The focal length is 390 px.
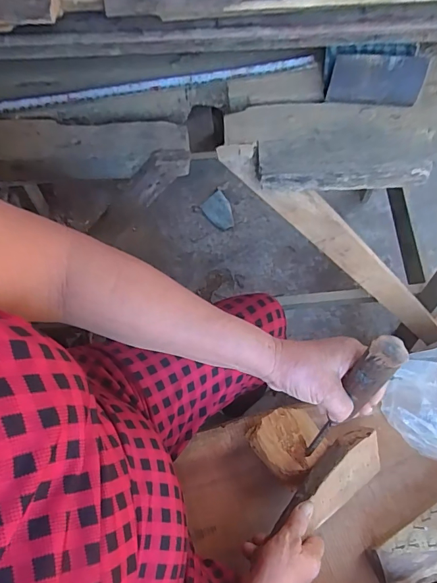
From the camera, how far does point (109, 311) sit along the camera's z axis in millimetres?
324

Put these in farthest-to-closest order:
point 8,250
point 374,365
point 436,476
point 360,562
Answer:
1. point 436,476
2. point 360,562
3. point 374,365
4. point 8,250

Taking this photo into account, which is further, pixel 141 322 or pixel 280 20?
pixel 280 20

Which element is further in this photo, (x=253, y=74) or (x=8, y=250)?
(x=253, y=74)

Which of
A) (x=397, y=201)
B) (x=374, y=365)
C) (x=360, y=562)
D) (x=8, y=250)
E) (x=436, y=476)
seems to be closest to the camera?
(x=8, y=250)

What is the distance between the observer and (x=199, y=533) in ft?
1.473

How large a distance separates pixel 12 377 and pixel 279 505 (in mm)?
414

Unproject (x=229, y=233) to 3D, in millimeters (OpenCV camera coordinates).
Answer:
(34, -138, 1267)

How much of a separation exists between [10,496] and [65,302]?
0.572ft

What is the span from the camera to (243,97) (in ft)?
1.831

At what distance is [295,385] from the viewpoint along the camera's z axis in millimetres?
341

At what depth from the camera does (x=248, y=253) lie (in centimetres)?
122.7

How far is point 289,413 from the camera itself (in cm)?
53.7

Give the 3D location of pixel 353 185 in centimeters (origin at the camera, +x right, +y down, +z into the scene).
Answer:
(15.4, -10.5, 49.4)

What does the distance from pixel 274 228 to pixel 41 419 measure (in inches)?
44.17

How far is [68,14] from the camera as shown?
48.3cm

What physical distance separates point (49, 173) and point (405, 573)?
2.152 feet

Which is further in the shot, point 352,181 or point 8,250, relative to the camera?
point 352,181

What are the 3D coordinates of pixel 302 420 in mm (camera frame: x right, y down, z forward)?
(120, 192, 530)

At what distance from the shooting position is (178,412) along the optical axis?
0.466 meters

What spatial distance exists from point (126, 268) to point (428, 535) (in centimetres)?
48.2

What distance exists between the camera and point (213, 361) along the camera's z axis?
36.0cm

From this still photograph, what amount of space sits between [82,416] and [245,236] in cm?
106.2
